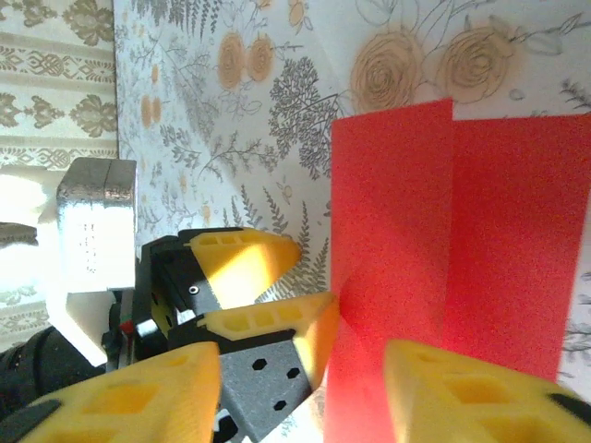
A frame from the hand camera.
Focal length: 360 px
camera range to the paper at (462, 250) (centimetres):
13.9
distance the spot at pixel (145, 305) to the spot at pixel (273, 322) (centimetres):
5.8
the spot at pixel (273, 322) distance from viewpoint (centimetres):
14.9
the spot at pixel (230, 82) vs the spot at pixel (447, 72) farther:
spot at pixel (230, 82)
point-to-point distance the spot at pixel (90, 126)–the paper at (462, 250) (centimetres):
63.3
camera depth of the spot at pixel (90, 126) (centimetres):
59.2
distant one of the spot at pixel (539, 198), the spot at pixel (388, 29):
spot at pixel (388, 29)
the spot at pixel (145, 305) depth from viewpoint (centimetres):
15.7
